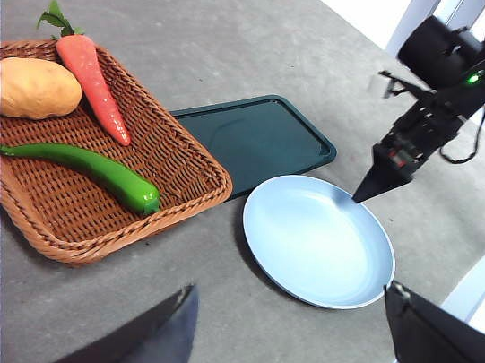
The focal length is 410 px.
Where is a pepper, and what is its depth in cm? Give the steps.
Pixel: (90, 168)
Opposite edges: (27, 144), (160, 201)
Apparent size = √((160 − 27)² + (201 − 144)²) = 145 px
True size ≈ 14.5 cm
Depth = focal length × true size / apparent size = 410 × 14.5 / 145 = 41.0 cm
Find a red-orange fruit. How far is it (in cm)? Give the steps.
Pixel: (94, 80)
Opposite edges: (70, 36), (128, 144)
Apparent size = √((128 − 70)² + (144 − 36)²) = 123 px
True size ≈ 13.9 cm
Depth = focal length × true size / apparent size = 410 × 13.9 / 123 = 46.3 cm
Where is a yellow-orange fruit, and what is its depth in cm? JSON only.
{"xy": [37, 89], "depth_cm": 42.3}
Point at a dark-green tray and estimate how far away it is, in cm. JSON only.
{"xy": [255, 132], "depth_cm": 61.3}
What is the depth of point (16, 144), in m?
0.427
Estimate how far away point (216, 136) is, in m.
0.572
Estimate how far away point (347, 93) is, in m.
0.823
